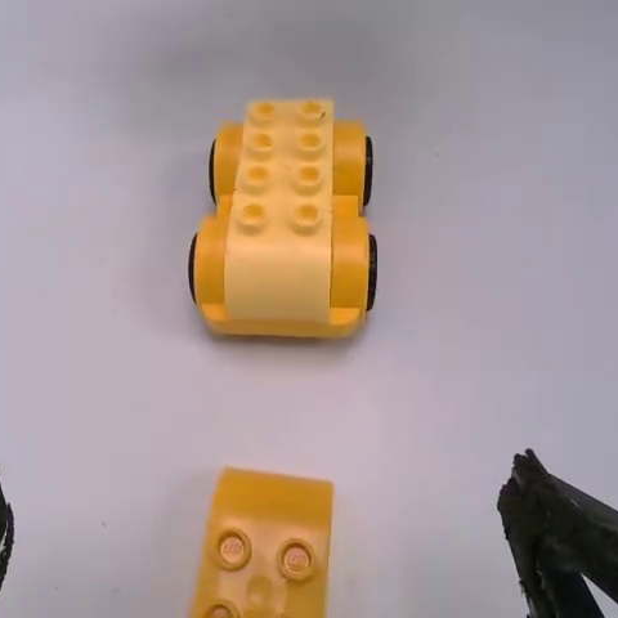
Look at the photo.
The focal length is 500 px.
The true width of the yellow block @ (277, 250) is 1.2 inches.
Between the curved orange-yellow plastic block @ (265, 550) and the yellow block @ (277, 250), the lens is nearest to the curved orange-yellow plastic block.
